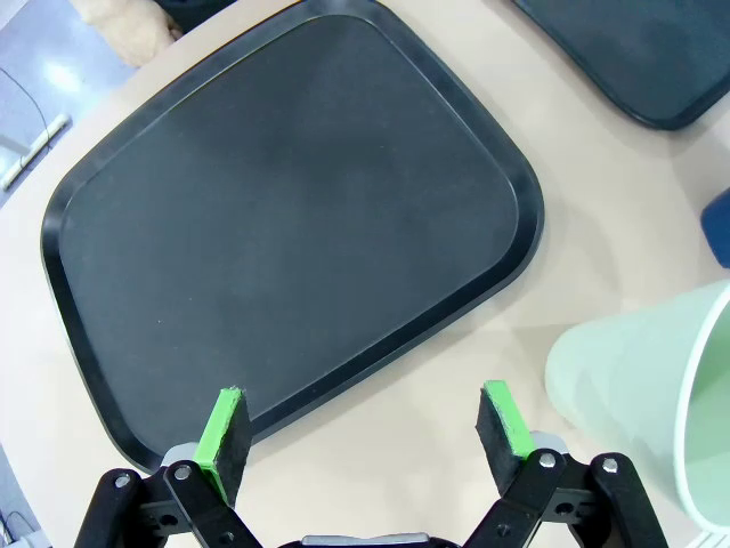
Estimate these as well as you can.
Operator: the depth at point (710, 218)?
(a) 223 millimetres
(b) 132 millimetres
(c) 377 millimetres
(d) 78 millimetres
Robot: a
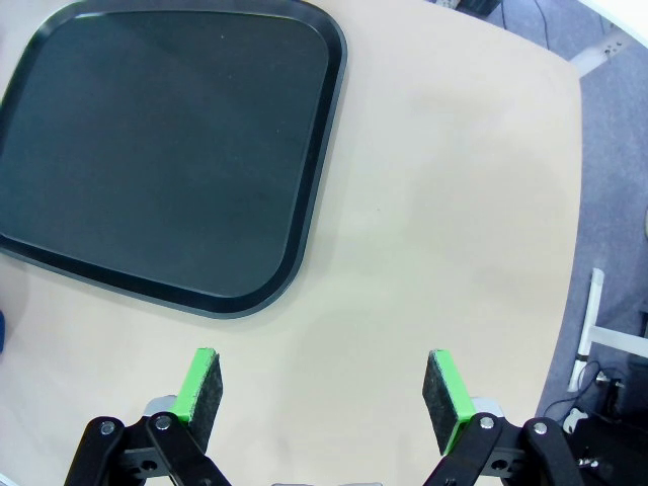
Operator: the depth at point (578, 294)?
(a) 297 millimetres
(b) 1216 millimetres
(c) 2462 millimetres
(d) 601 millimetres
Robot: b
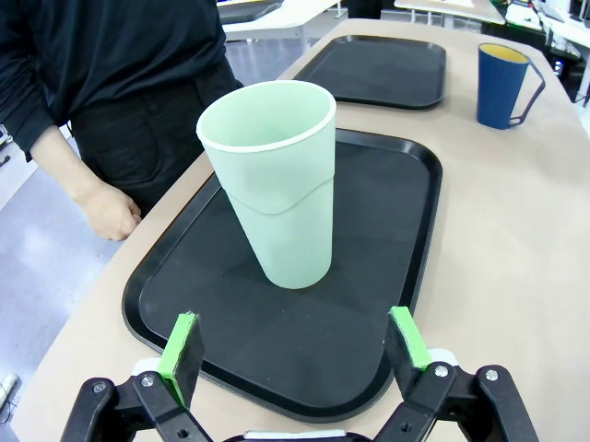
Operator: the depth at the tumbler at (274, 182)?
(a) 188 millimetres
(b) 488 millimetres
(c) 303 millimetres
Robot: a
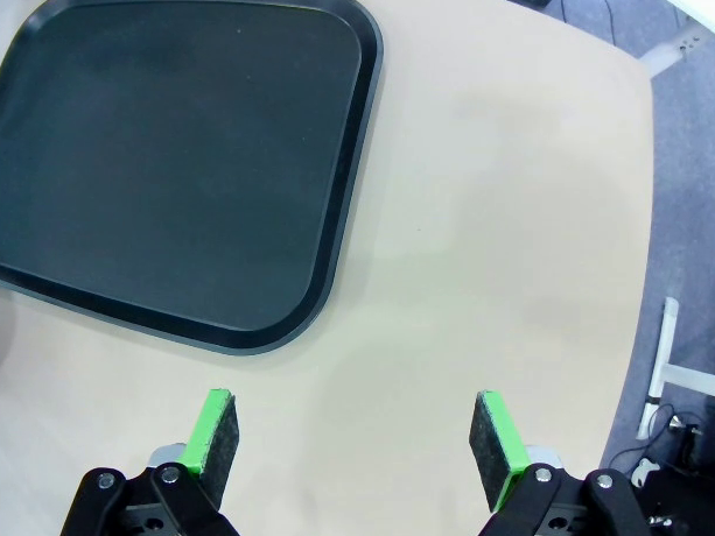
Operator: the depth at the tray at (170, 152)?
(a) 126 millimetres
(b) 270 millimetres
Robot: b
